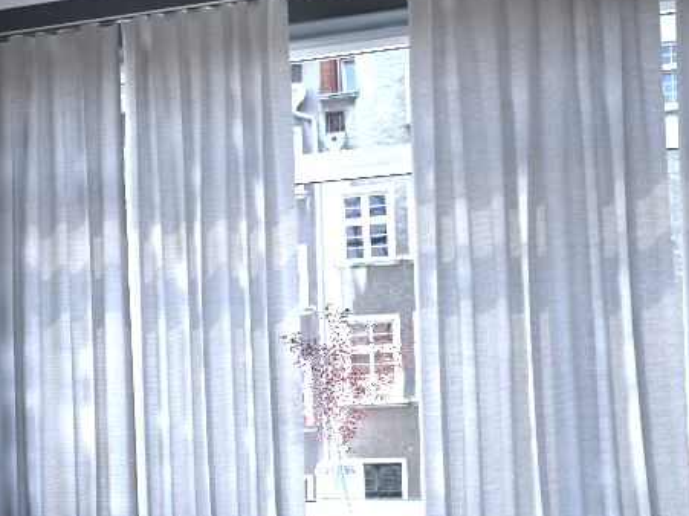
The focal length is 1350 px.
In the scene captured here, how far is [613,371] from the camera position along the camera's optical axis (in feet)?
14.7

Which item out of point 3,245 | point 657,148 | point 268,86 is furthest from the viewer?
point 3,245

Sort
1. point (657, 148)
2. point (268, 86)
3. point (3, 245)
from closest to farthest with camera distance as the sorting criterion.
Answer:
1. point (657, 148)
2. point (268, 86)
3. point (3, 245)

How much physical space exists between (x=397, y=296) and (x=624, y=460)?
1141 mm

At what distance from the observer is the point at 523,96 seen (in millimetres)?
4724

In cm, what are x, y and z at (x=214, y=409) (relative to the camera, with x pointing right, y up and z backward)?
(-47, -55, -490)

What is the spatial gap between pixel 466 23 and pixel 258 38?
0.77 metres

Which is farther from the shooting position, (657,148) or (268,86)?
(268,86)

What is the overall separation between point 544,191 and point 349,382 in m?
0.97

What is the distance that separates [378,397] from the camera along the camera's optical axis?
5174mm

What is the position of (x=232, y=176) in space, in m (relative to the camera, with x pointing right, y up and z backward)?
(-0.41, 0.30, -4.95)

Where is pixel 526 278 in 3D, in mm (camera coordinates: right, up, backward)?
(612, -73, -4662)

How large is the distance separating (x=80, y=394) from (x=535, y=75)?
2.04 meters

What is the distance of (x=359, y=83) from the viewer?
5.30 metres

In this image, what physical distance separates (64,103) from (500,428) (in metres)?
2.08

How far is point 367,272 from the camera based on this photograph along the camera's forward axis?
5.23 metres

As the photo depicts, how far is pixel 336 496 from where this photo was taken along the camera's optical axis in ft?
16.2

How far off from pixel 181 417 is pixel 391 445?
0.82 m

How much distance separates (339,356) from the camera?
5.23 m

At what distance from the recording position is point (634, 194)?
454 cm

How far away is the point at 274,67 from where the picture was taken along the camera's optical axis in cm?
497
